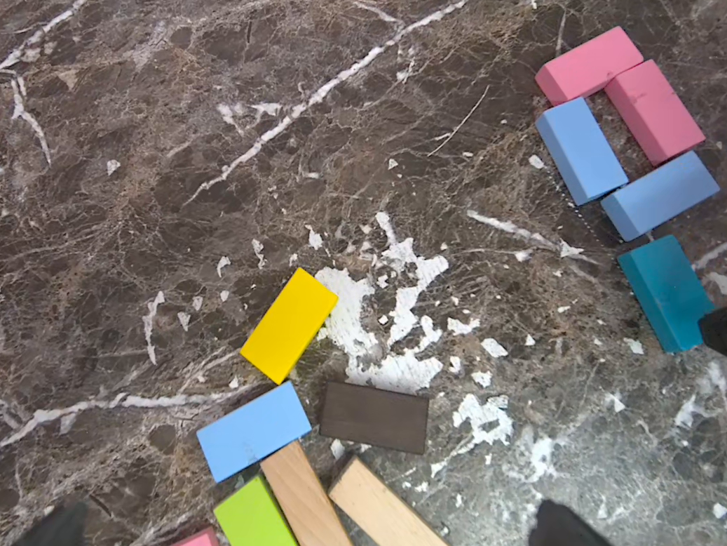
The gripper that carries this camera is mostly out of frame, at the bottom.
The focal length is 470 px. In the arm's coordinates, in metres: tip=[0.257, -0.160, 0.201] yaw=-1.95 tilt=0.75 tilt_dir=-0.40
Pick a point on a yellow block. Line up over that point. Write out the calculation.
Yellow block: at (291, 323)
Where the gripper would land: (303, 452)
Gap right in the picture: about -0.006 m
Gap up in the picture: about 0.067 m
Picture right, in the arm's axes = (cos(yaw), sin(yaw)) = (cos(-1.95), sin(-1.95)) = (-0.370, -0.929)
Picture up, in the arm's axes = (-sin(yaw), cos(yaw)) = (0.929, -0.370)
Move = gap right * picture right + gap up * picture up = -0.006 * (-0.370, -0.929) + 0.067 * (0.929, -0.370) = (0.064, -0.019) m
New position = tip + move = (0.257, -0.160) + (0.064, -0.019) = (0.321, -0.179) m
Distance to move = sqrt(0.064^2 + (-0.019)^2) = 0.067 m
Lined up to begin with (within 0.02 m)? 0.067 >= 0.02, so no
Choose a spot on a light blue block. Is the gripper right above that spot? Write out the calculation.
Light blue block: at (268, 423)
Where the gripper would land: (303, 452)
Gap right in the picture: about -0.020 m
Gap up in the picture: about 0.015 m
Picture right, in the arm's axes = (cos(yaw), sin(yaw)) = (cos(-1.95), sin(-1.95)) = (-0.370, -0.929)
Picture up, in the arm's axes = (-sin(yaw), cos(yaw)) = (0.929, -0.370)
Move = gap right * picture right + gap up * picture up = -0.020 * (-0.370, -0.929) + 0.015 * (0.929, -0.370) = (0.021, 0.013) m
New position = tip + move = (0.257, -0.160) + (0.021, 0.013) = (0.278, -0.147) m
Distance to move = sqrt(0.021^2 + 0.013^2) = 0.025 m
Lined up (within 0.02 m)? 0.025 >= 0.02, so no
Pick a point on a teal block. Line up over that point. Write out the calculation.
Teal block: at (665, 283)
Where the gripper would land: (303, 452)
Gap right in the picture: about 0.217 m
Gap up in the picture: about 0.088 m
Picture right, in the arm's axes = (cos(yaw), sin(yaw)) = (cos(-1.95), sin(-1.95)) = (-0.370, -0.929)
Picture up, in the arm's axes = (-sin(yaw), cos(yaw)) = (0.929, -0.370)
Move = gap right * picture right + gap up * picture up = 0.217 * (-0.370, -0.929) + 0.088 * (0.929, -0.370) = (0.001, -0.234) m
New position = tip + move = (0.257, -0.160) + (0.001, -0.234) = (0.258, -0.394) m
Distance to move = sqrt(0.001^2 + (-0.234)^2) = 0.234 m
Lined up to begin with (within 0.02 m)? 0.234 >= 0.02, so no
